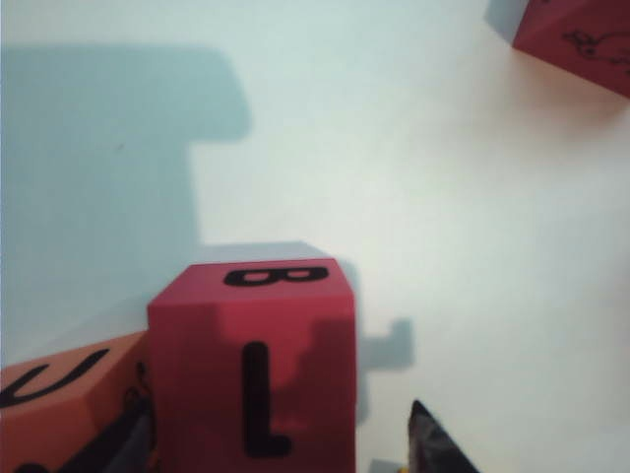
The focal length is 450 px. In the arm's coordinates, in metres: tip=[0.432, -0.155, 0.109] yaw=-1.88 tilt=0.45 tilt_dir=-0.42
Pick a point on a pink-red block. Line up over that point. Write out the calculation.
Pink-red block: pixel (254, 369)
Going straight down, the gripper lands at: (282, 386)
Offset right in the image ≈ -0.007 m
Offset up in the image ≈ 0.004 m
Image right, in the arm's axes = (cos(yaw), sin(yaw)) = (cos(-1.88), sin(-1.88)) = (-0.304, -0.953)
Image up, in the arm's axes = (-sin(yaw), cos(yaw)) = (0.953, -0.304)
Move = offset right · image right + offset up · image up = -0.007 · (-0.304, -0.953) + 0.004 · (0.953, -0.304) = (0.006, 0.005) m
New position = tip + move = (0.432, -0.155) + (0.006, 0.005) = (0.438, -0.150) m
Distance to move = √(0.006² + 0.005²) = 0.008 m
Lined up before the move (within 0.02 m)? 0.008 < 0.02, so yes
